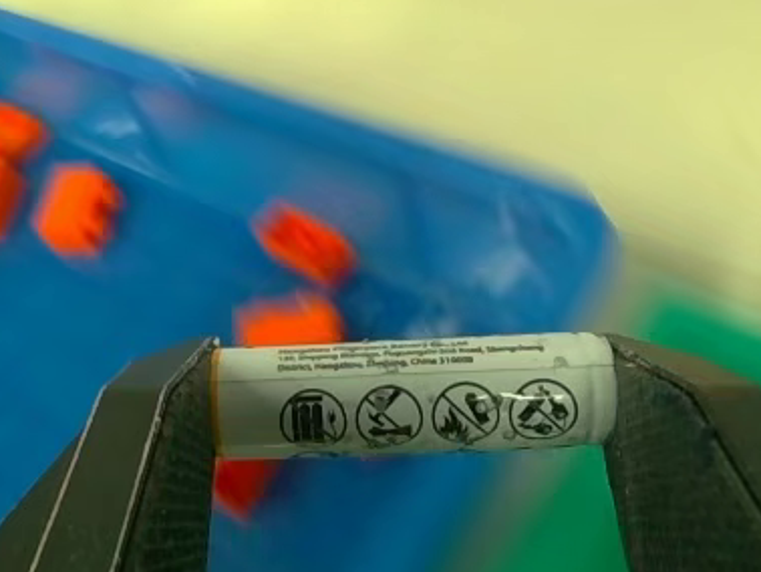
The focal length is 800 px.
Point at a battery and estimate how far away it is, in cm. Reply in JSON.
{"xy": [411, 393], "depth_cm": 9.4}
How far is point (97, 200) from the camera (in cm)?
29.3
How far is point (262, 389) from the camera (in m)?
0.095
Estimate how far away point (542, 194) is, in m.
0.191
